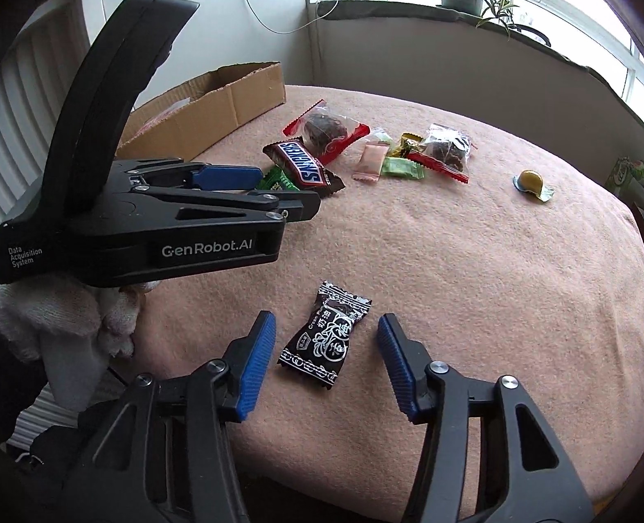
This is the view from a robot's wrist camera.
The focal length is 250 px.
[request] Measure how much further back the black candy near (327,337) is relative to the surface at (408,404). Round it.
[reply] approx. 5 cm
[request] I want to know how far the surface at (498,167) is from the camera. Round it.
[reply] approx. 20 cm
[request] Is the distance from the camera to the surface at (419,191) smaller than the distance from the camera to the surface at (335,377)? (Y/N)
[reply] N
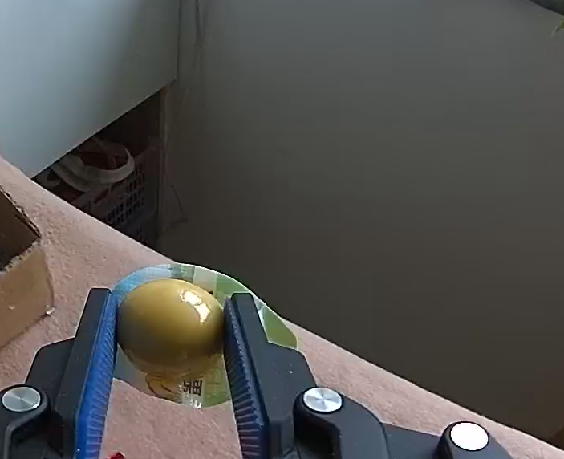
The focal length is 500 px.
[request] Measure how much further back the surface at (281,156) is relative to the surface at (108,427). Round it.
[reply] approx. 53 cm
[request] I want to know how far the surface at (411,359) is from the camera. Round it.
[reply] approx. 90 cm
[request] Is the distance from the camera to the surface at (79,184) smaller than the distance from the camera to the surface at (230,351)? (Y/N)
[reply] N
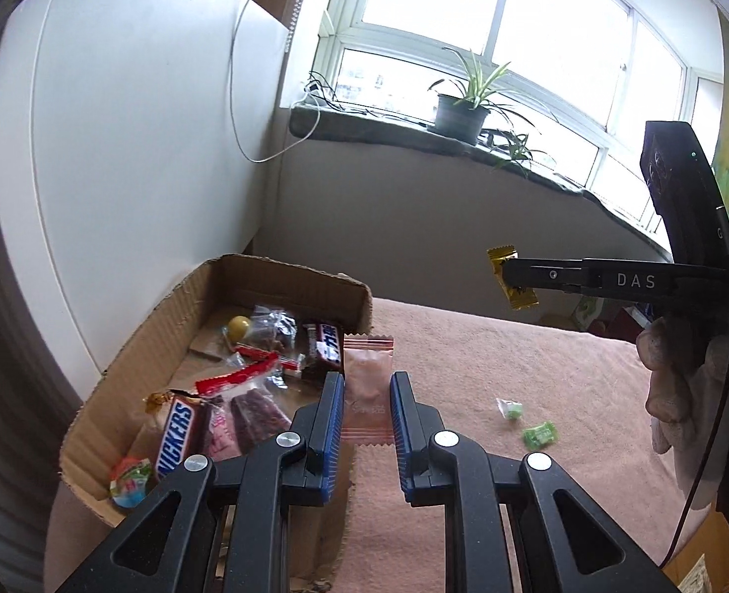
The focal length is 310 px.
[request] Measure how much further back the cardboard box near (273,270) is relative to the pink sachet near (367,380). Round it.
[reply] approx. 17 cm
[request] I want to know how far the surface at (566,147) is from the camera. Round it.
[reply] approx. 129 cm
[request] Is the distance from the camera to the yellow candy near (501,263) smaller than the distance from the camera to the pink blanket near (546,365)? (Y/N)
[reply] Y
